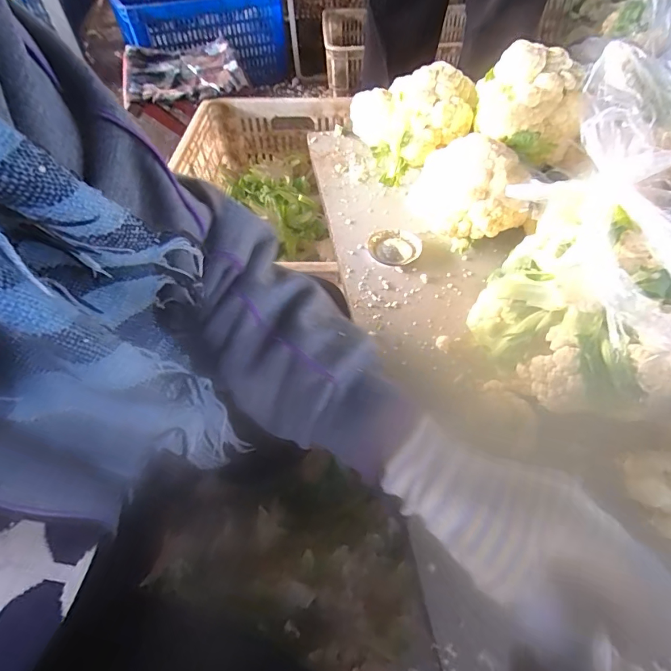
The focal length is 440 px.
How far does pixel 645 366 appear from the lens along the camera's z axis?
28.5 cm

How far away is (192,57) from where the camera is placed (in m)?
0.99

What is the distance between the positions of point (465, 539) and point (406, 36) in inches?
41.06

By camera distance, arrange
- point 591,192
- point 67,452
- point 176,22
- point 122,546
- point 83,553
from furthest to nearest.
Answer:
point 176,22
point 122,546
point 591,192
point 83,553
point 67,452

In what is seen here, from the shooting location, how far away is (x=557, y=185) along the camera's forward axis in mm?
394

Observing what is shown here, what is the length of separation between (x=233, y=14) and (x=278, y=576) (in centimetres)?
163.8

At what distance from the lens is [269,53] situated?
1.49 metres

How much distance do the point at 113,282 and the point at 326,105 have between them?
0.84m

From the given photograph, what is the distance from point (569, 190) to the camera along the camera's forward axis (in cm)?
38.4

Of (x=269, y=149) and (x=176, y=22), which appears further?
(x=176, y=22)

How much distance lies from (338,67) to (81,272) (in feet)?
3.94

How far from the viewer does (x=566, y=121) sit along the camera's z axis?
47.9 centimetres

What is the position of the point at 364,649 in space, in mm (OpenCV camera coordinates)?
(35, 353, 512)

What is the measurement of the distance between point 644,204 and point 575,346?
141mm

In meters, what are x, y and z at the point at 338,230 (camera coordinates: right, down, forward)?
(0.006, -0.138, 0.565)

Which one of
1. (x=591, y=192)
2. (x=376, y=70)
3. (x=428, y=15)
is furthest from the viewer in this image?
(x=376, y=70)

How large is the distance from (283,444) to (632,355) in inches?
18.65

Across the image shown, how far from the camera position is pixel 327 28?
47.26 inches

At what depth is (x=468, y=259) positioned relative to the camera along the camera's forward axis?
0.52 meters

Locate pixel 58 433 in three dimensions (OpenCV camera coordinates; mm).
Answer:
(-106, 37, 178)

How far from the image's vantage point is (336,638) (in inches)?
20.44

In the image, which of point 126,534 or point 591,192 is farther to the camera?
point 126,534

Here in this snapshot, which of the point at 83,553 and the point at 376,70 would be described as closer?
the point at 83,553
